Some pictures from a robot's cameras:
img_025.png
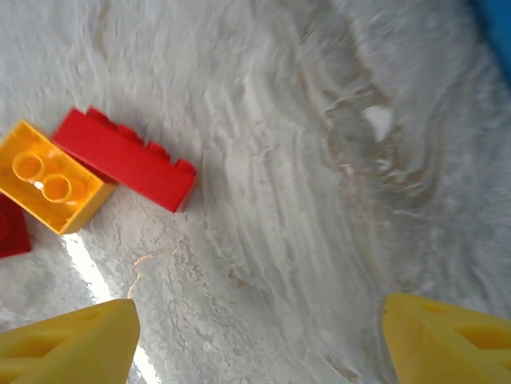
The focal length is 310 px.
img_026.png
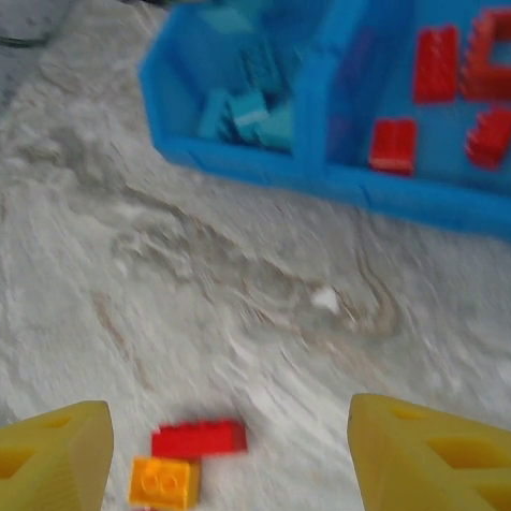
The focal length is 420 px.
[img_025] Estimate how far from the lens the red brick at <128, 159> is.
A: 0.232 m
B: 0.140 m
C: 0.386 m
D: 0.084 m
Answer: B
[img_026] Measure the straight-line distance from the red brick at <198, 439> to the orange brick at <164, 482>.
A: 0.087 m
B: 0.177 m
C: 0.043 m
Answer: C
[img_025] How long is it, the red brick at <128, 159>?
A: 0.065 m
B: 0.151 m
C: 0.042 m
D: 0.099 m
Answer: A
